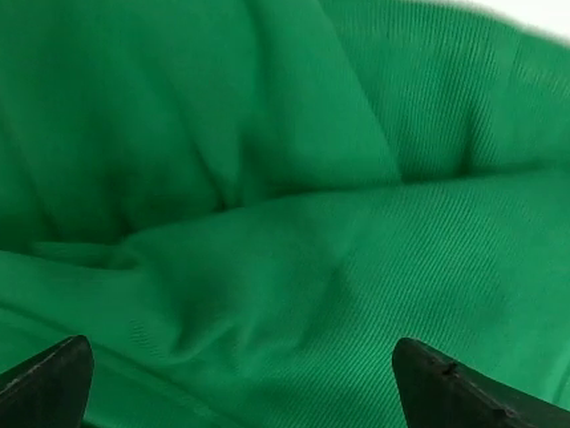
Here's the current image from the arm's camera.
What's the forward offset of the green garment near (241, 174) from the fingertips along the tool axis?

2.5 inches

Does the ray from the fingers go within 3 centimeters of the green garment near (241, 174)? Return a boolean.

true

